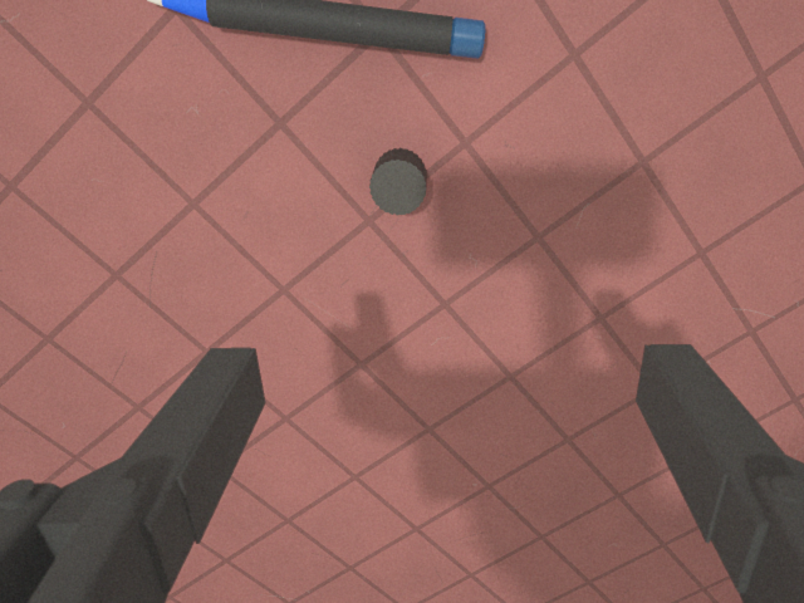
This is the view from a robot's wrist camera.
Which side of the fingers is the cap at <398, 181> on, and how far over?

2 centimetres left

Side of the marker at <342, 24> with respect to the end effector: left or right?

left

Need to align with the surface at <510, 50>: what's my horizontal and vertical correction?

2 centimetres right; 6 centimetres up

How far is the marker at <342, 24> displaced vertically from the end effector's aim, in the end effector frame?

7 centimetres up

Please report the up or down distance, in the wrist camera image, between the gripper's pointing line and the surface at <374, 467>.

15 centimetres down

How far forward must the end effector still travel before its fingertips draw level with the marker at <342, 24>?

12 centimetres

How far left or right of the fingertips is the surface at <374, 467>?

4 centimetres left

